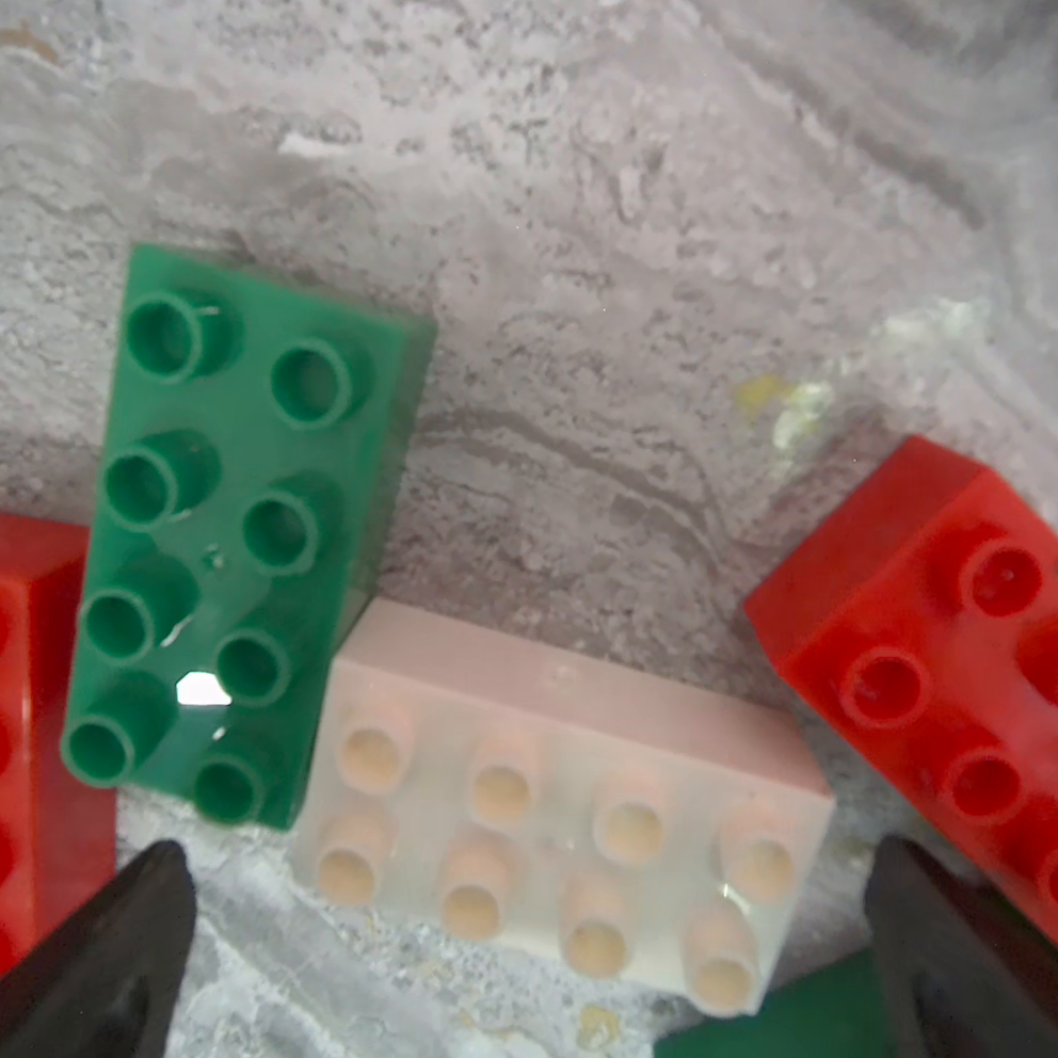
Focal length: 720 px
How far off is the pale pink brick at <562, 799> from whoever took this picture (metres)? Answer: 0.089 m
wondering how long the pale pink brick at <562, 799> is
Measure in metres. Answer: 0.062 m
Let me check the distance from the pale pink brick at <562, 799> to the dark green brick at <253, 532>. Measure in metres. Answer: 0.048 m
